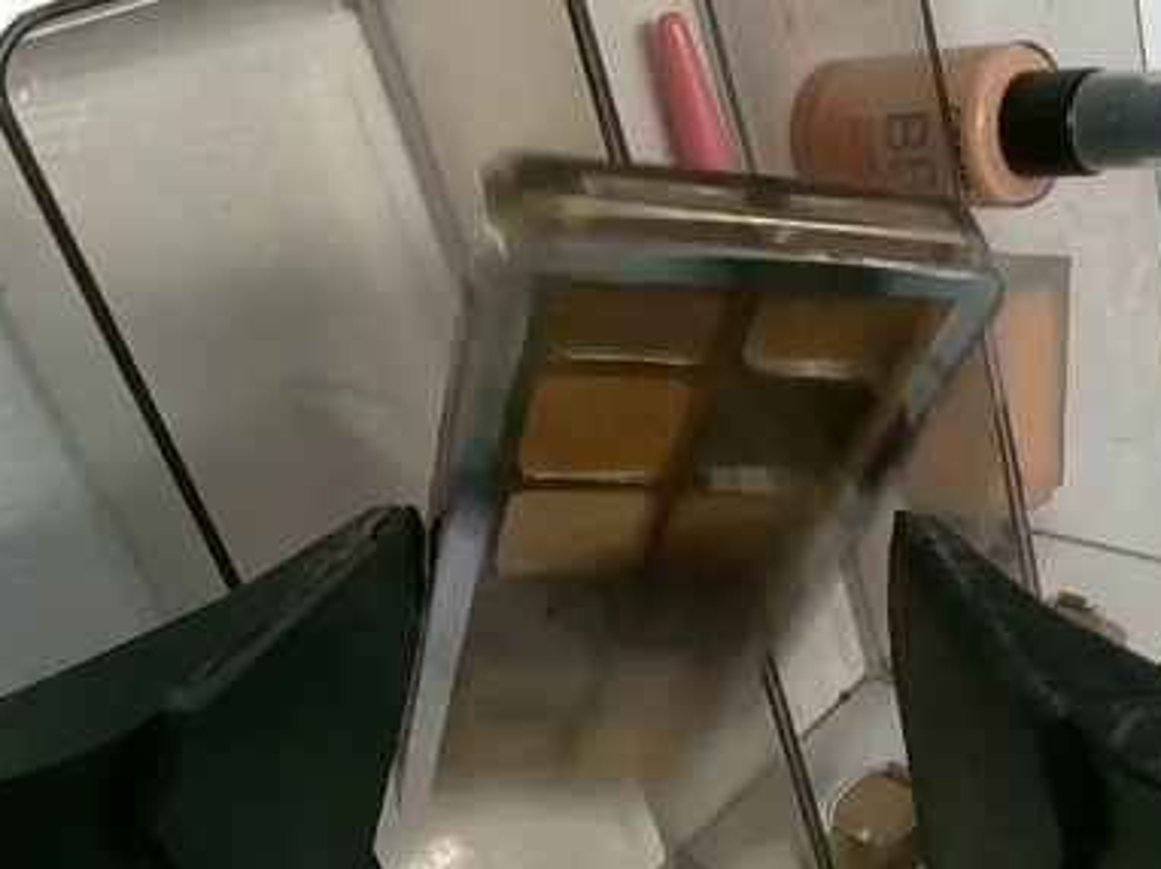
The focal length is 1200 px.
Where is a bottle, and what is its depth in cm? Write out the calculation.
Position in the image: (1031, 123)
Edge pixels: (1013, 44), (1013, 205)
Span in pixels = 205 - 44 = 161 px
Actual span ≈ 3.5 cm
Distance from the camera = focal length * actual span / span in pixels = 1200 * 3.5 / 161 = 26.1 cm
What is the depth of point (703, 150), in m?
0.263
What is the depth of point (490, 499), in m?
0.138
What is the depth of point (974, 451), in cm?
31.6
